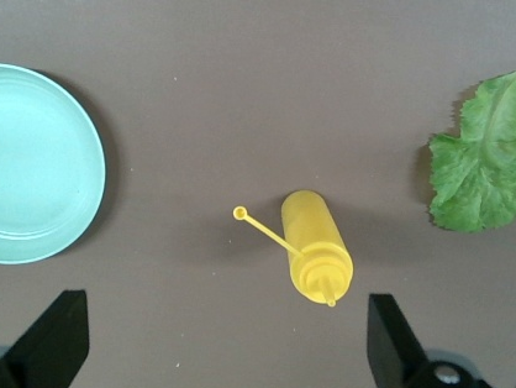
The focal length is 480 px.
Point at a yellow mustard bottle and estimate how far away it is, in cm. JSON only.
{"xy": [317, 260], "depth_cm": 35.0}
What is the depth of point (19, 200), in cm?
48.2
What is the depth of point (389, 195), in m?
0.494
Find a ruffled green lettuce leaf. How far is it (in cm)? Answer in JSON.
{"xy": [486, 158], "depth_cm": 47.1}
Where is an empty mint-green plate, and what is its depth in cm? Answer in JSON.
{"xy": [0, 161], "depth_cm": 47.5}
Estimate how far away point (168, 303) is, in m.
0.510
